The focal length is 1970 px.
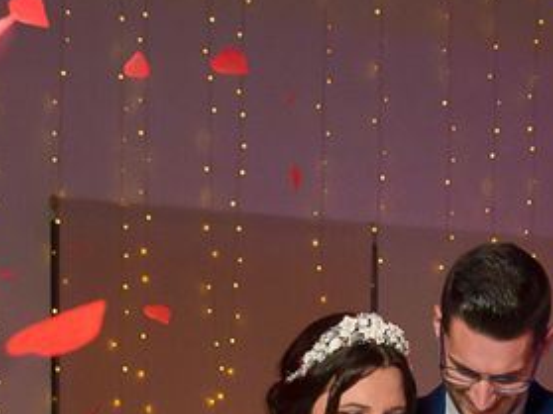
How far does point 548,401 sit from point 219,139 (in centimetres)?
423

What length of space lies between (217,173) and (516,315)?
4.44m

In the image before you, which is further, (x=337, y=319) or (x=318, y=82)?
(x=318, y=82)

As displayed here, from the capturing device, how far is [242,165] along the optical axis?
7.64 meters

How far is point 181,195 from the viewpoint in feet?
24.6

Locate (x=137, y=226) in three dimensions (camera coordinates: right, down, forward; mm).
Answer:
(-516, 74, 7385)

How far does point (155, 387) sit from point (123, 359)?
16 cm

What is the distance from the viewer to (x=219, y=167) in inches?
298

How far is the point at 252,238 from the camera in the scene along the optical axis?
24.9ft

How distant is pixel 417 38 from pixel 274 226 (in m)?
1.04

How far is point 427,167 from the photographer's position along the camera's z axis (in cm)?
804

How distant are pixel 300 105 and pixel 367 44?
0.40 meters

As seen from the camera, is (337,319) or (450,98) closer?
(337,319)

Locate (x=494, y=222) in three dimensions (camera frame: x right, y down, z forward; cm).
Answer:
(91, 7, 817)

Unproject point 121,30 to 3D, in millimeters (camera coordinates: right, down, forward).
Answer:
(-580, -663, 7432)

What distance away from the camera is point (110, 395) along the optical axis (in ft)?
23.8

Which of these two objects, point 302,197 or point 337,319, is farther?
point 302,197

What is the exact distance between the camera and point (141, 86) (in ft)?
24.5

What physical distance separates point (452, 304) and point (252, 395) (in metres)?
4.30

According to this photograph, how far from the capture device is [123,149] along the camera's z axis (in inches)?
292

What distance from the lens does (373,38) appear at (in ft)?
26.0
